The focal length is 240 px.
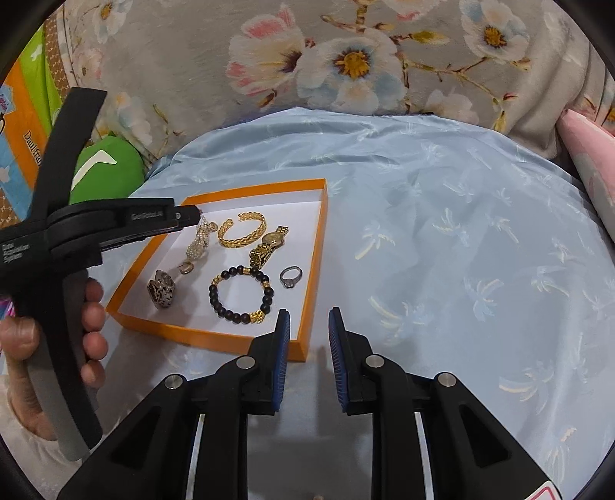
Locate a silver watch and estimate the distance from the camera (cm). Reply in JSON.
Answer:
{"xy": [162, 294], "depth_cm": 20.4}

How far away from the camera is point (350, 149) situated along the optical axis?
0.354 m

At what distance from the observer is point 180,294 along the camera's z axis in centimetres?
21.7

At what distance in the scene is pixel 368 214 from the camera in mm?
259

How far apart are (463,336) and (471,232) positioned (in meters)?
0.123

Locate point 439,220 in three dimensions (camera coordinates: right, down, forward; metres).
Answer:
(0.138, -0.041, 0.223)

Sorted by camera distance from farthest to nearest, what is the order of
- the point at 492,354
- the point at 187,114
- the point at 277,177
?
the point at 187,114 → the point at 277,177 → the point at 492,354

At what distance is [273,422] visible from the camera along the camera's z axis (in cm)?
12.2

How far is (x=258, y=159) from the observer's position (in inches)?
15.99

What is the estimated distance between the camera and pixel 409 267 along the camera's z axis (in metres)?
0.193

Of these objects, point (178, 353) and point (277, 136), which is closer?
point (178, 353)

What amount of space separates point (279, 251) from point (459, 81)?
486 millimetres

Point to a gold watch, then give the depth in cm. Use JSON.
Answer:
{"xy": [269, 246], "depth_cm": 23.6}

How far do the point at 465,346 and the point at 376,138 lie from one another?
0.344 meters

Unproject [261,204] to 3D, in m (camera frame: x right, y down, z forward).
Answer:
(-0.064, -0.072, 0.308)

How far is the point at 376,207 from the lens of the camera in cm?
26.7

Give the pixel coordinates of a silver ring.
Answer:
(290, 277)

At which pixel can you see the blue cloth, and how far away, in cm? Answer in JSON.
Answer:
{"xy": [461, 250], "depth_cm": 19.4}

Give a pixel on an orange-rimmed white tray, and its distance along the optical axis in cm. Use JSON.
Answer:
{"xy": [315, 246], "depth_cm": 19.7}

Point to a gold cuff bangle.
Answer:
(242, 231)

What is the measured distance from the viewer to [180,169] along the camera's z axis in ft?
1.513

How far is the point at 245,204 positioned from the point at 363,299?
0.694ft
